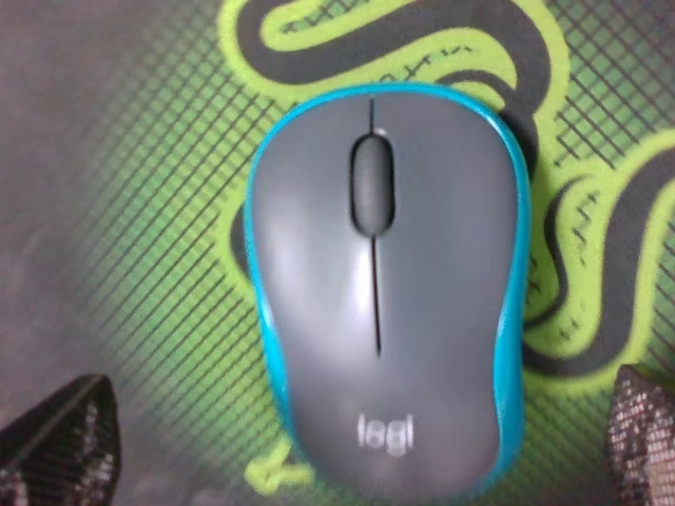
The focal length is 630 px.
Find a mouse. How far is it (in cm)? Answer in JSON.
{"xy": [387, 211], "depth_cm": 11.9}
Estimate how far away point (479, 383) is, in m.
0.120
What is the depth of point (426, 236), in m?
0.119
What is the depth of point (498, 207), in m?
0.120
